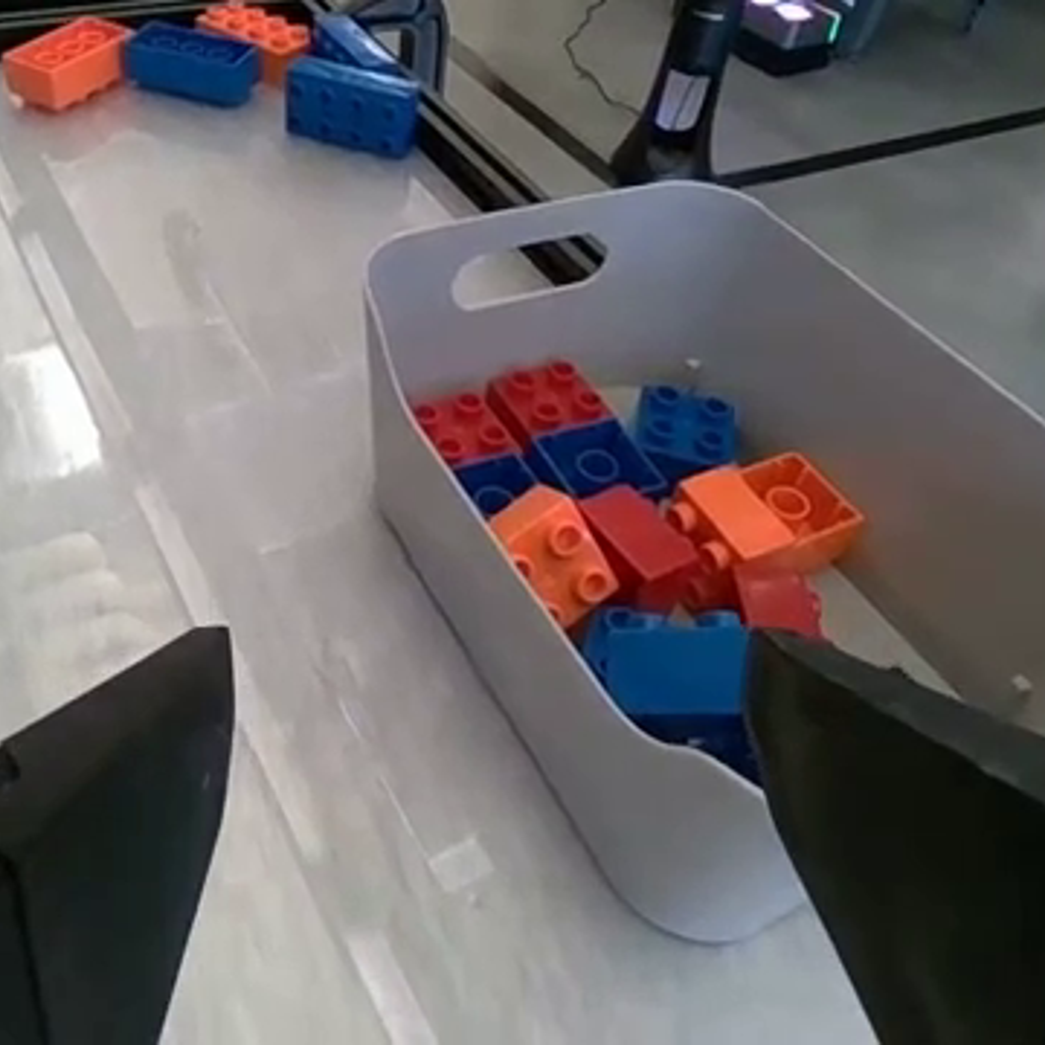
When the blue brick located at (349, 103) is the comparison point, does the blue square block located at (686, 431) sit closer to the camera or farther from it?
Closer.
Horizontally in the image, is the small blue block located at (190, 62) on the left or the right of the blue brick located at (349, 103)?
Left.
The blue square block located at (686, 431) doesn't move. Which way, right or left, does the blue brick located at (349, 103) need to travel in the image to reach it?
Right.
If the robot picked up the blue square block located at (686, 431), which way would it have to carry it in the image to reach the blue brick located at (349, 103), down or up?
Up.
To get the small blue block located at (190, 62) to the blue square block located at (686, 431), which way does it have to go in the frame: down or up?
Down.
camera-relative depth of the small blue block located at (190, 62) versus the blue square block located at (686, 431): closer or farther?
Farther.
